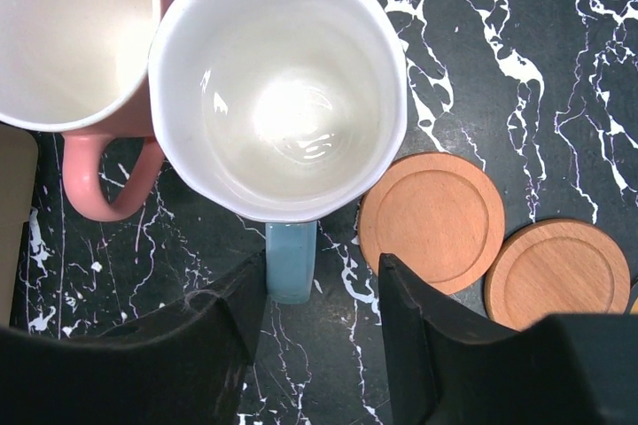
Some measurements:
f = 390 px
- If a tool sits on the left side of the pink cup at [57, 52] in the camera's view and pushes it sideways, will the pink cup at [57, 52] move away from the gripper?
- No
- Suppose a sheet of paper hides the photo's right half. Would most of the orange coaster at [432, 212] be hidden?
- Yes
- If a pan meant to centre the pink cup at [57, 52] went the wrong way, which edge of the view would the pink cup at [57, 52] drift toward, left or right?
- Left
